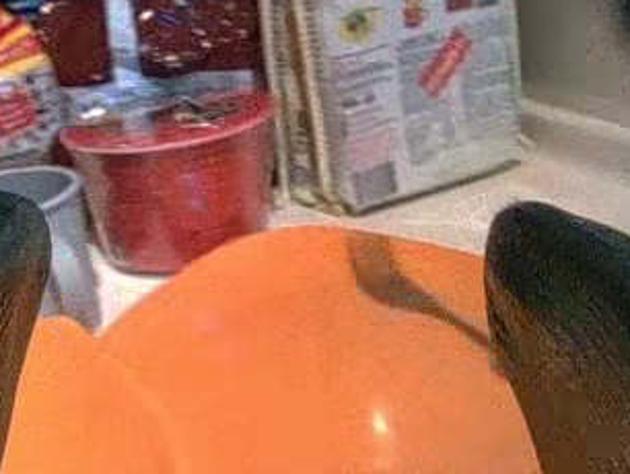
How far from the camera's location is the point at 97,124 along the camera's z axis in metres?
0.509

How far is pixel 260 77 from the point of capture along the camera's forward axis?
53.6 cm

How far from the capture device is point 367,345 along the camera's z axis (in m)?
0.376

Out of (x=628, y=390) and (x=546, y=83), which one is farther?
(x=546, y=83)

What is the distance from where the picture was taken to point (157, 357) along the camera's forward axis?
0.369 metres

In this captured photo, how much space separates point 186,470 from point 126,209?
247 millimetres

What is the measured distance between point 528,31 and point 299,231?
225 mm

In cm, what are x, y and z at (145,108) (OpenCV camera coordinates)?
(-10.7, -8.1, 51.5)

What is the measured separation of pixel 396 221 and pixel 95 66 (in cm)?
21.2

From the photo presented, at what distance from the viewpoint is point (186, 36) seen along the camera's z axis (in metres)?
0.522

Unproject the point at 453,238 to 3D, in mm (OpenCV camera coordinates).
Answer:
(75, -1, 476)

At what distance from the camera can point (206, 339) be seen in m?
0.387

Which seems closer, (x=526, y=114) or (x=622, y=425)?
(x=622, y=425)

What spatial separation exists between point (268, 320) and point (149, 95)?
20.1 cm

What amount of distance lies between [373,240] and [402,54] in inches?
4.62

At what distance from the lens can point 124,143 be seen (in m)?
0.441

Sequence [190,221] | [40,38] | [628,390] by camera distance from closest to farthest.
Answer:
[628,390] → [190,221] → [40,38]

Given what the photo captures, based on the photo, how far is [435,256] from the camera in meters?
0.430

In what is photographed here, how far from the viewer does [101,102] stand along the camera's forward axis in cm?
52.5

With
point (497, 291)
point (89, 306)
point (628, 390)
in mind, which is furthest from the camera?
point (89, 306)

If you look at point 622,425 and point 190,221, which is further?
point 190,221

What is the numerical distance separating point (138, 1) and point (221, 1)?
5.4 cm

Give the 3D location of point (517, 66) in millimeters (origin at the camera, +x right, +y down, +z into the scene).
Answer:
(124, -106, 533)
